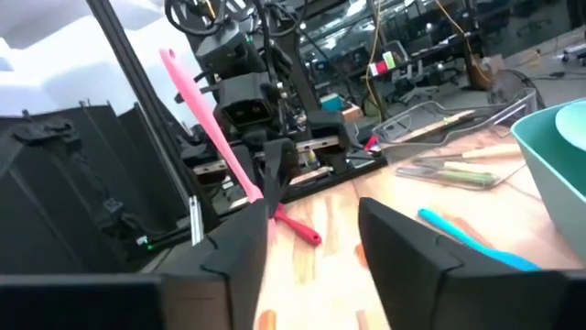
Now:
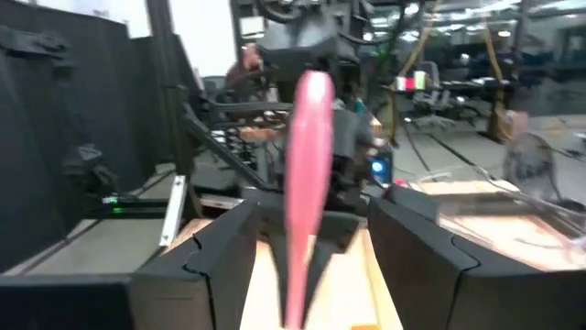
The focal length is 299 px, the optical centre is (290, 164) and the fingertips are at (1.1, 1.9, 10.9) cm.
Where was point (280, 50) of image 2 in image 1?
[210, 52]
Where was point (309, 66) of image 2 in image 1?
[231, 56]
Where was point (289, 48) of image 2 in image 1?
[215, 48]
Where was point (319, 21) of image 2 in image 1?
[232, 27]
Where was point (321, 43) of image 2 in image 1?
[233, 38]
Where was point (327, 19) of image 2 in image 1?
[236, 24]
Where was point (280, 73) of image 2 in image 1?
[216, 68]
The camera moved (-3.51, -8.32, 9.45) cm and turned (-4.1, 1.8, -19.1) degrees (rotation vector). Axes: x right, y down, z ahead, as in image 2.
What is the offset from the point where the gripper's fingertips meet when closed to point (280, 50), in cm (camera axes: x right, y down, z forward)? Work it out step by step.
In image 1: (210, 52)
Lens distortion: small
Corrected for the turn = (210, 52) rotated by (4.1, -1.8, 19.1) degrees = (244, 4)
Shift in y = 4 - 50 = -46 px
Pixels from centre = 4 - 164 = -160 px
Depth = (focal length × move down - pixels from centre × move ahead) / shift = (299 × (-8.32) - (-160) × 9.45) / (-46) = (-2487.68 - (-1512)) / (-46) = -975.68 / (-46) = 21.2 cm
Right of the camera = (x - centre x) × depth / focal length = (280 - 290) × 21.2 / 299 = -0.7 cm
Down from the camera = (y - centre y) × depth / focal length = (50 - 164) × 21.2 / 299 = -8.1 cm
Offset = (right, down, depth) - fingertips = (-0.7, -8.1, 21.2) - (1.1, 1.9, 10.9) = (-1.8, -10.0, 10.3) cm
If I closed now, would that point be between the fingertips? no
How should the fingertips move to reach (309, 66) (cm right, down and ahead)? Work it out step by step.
In image 1: (231, 56)
Lens distortion: small
Corrected for the turn = (231, 56) rotated by (4.1, -1.8, 19.1) degrees = (263, 15)
Shift in y = 15 - 66 = -51 px
Pixels from centre = 15 - 164 = -149 px
Depth = (focal length × move down - pixels from centre × move ahead) / shift = (299 × (-8.32) - (-149) × 9.45) / (-51) = (-2487.68 - (-1408.05)) / (-51) = -1079.63 / (-51) = 21.2 cm
Right of the camera = (x - centre x) × depth / focal length = (309 - 290) × 21.2 / 299 = 1.3 cm
Down from the camera = (y - centre y) × depth / focal length = (66 - 164) × 21.2 / 299 = -6.9 cm
Offset = (right, down, depth) - fingertips = (1.3, -6.9, 21.2) - (1.1, 1.9, 10.9) = (0.2, -8.8, 10.3) cm
If I closed now, would that point be between the fingertips? no
